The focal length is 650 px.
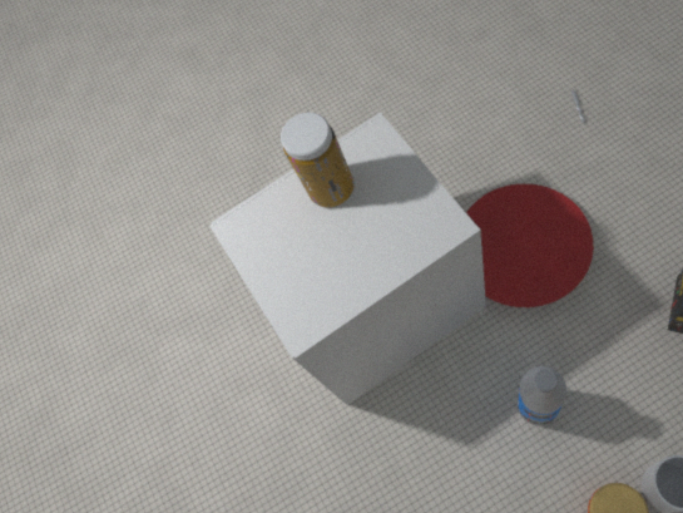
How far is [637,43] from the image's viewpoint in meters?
1.274

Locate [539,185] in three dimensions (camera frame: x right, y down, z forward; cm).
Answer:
(36.5, -13.2, 117.8)

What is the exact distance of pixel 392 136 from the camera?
3.084ft

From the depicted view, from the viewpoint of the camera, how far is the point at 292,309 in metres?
0.867

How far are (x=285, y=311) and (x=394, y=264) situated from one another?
6.14 inches

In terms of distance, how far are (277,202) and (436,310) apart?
0.956 ft

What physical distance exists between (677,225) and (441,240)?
0.526 metres

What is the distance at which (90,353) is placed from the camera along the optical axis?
4.168ft

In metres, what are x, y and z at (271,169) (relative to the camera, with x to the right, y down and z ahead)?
(-0.139, -0.175, 1.346)

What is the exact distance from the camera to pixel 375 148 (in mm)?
938

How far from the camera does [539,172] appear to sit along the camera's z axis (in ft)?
3.968

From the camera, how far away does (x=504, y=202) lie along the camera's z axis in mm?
1189

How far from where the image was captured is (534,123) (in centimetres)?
125.3

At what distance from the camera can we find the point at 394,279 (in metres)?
0.851

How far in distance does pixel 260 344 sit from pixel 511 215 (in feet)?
1.695

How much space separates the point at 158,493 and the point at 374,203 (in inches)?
24.90

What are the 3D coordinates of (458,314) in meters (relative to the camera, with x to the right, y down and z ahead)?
(0.194, 0.096, 1.074)
